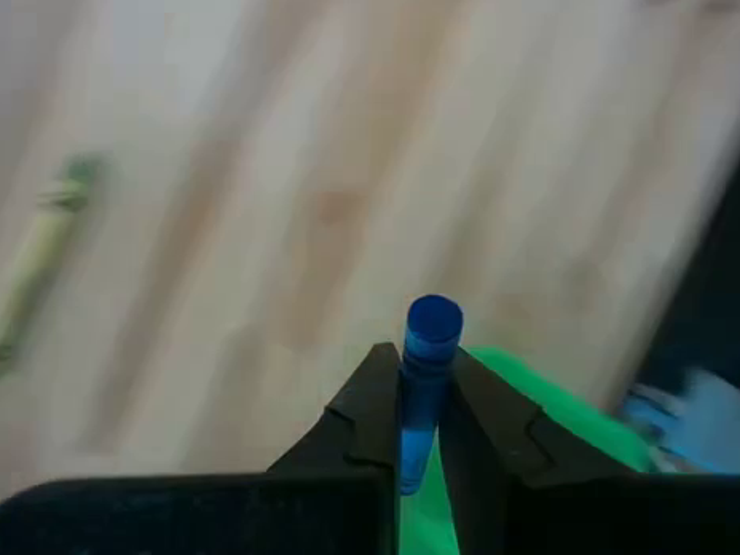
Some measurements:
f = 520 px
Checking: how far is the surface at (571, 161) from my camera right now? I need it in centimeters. around 28.8 centimeters
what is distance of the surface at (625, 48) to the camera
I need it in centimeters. around 28.3 centimeters
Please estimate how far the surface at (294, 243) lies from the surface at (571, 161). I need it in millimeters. around 165 millimeters
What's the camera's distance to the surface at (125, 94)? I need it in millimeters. around 188 millimeters
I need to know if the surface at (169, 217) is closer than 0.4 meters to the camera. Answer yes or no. yes
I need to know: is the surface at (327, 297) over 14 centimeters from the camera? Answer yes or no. yes
